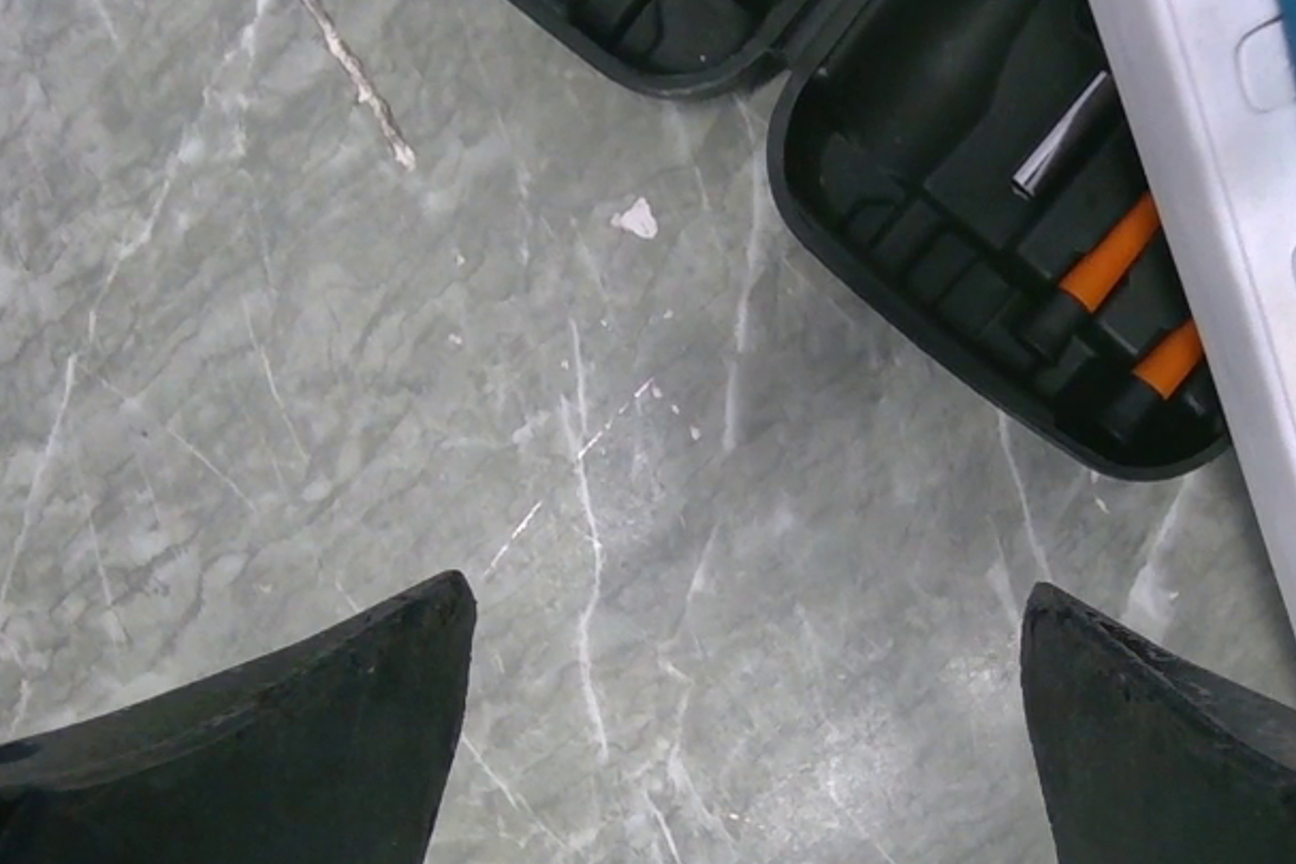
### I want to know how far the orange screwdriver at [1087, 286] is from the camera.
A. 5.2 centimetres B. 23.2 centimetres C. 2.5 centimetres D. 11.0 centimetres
B

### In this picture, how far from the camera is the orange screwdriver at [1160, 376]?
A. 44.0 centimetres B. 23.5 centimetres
B

